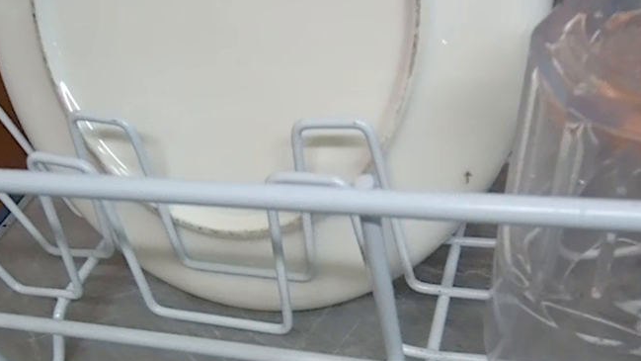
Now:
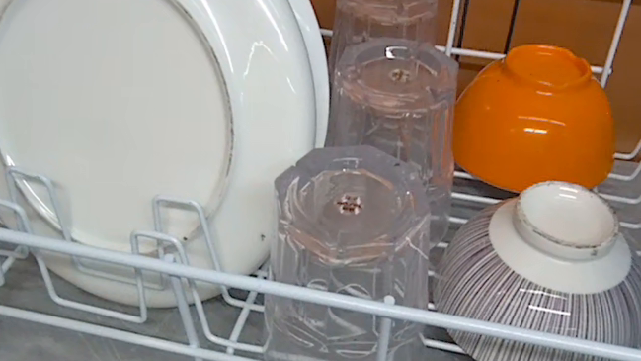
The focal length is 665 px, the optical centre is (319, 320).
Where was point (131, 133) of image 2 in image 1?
[249, 33]
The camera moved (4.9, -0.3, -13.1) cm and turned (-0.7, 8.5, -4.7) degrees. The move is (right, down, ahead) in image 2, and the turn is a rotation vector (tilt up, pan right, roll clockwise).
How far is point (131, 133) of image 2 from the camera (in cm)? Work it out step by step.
Same point in image 1: (249, 33)
Lens distortion: small, but non-square pixels can throw off triangulation
Depth by eye ~ 33.9 cm
